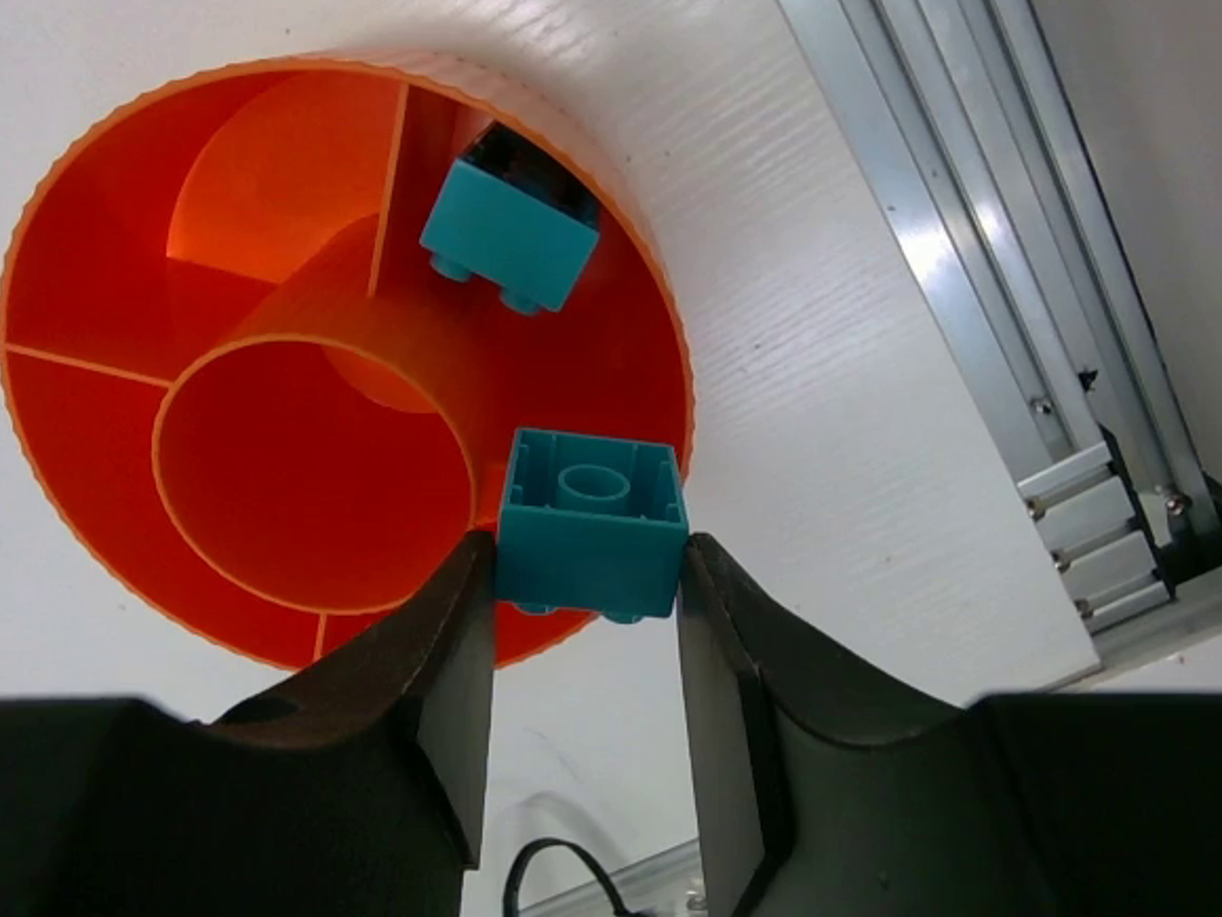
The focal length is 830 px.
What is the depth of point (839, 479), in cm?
29.4
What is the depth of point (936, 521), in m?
0.302
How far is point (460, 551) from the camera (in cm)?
12.8
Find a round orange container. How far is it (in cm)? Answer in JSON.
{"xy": [264, 412], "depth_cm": 19.8}
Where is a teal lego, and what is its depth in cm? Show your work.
Location: (513, 222)
Edge pixels: (442, 185), (589, 259)
Apparent span = sqrt((589 - 442)^2 + (259 - 185)^2) = 165 px
Actual span ≈ 3.2 cm
Depth = focal length * actual span / apparent span = 830 * 3.2 / 165 = 16.1 cm
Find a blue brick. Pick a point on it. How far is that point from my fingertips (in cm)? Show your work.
Where the fingertips would meet: at (589, 544), depth ≈ 14.9 cm
Blue brick: at (593, 530), depth ≈ 13.7 cm
Forward = object depth - fingertip depth = 13.7 - 14.9 = -1.2 cm
Right of the fingertips ≈ 0.1 cm
Down from the fingertips ≈ -0.4 cm
Distance = sqrt(forward^2 + right^2 + down^2) = sqrt((-1.2)^2 + 0.1^2 + (-0.4)^2) = 1.3 cm
